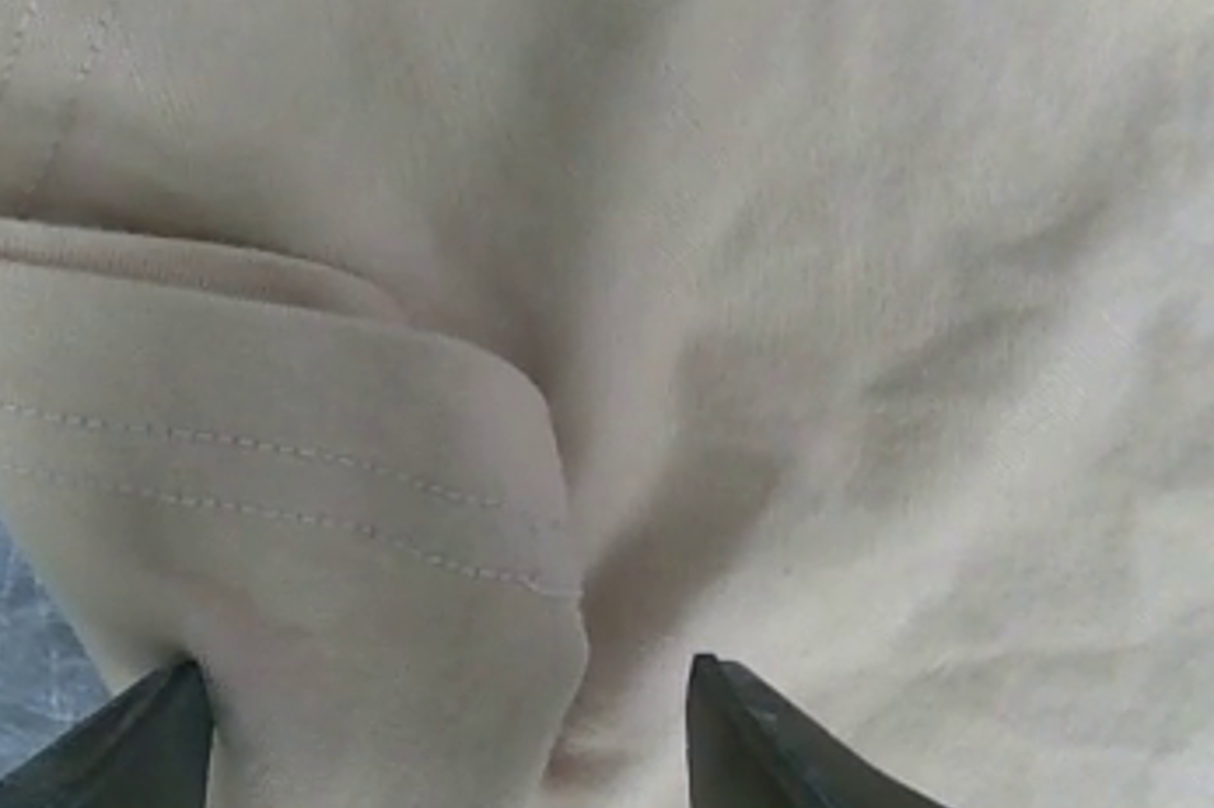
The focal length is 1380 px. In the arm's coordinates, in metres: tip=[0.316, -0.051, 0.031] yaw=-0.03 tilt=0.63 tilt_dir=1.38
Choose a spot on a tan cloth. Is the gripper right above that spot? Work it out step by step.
Tan cloth: at (502, 194)
Going straight down, the gripper lands at: (435, 680)
Gap right in the picture ~ 0.009 m
Gap up in the picture ~ 0.053 m
Picture right, in the arm's axes = (cos(yaw), sin(yaw)) = (cos(-0.03), sin(-0.03)) = (1.000, -0.030)
Picture up, in the arm's axes = (-sin(yaw), cos(yaw)) = (0.030, 1.000)
Move = gap right * picture right + gap up * picture up = 0.009 * (1.000, -0.030) + 0.053 * (0.030, 1.000) = (0.011, 0.053) m
New position = tip + move = (0.316, -0.051) + (0.011, 0.053) = (0.327, 0.002) m
Length of the move = sqrt(0.011**2 + 0.053**2) = 0.054 m
Lined up (within 0.02 m)? 0.054 >= 0.02, so no
